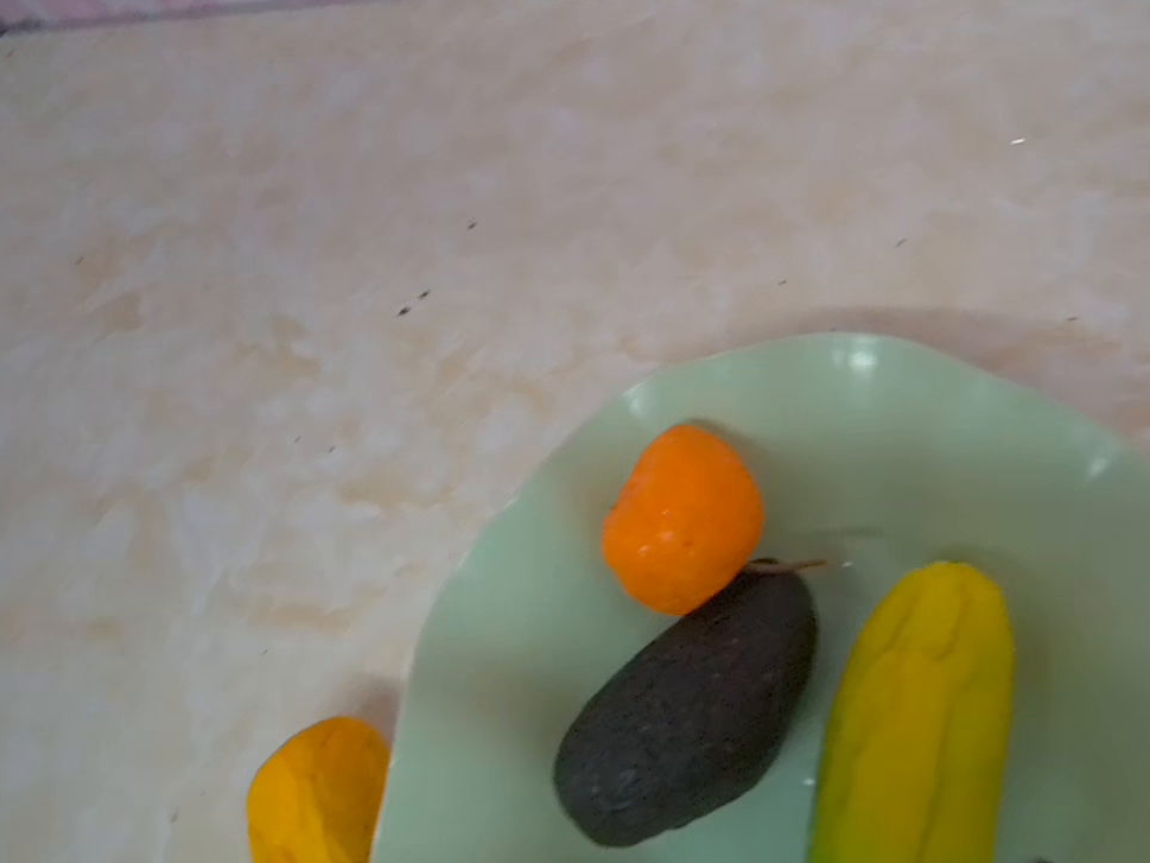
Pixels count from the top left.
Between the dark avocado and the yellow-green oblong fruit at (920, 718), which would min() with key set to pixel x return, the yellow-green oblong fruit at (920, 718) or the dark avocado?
The dark avocado.

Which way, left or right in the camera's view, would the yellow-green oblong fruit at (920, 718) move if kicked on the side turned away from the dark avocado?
Left.

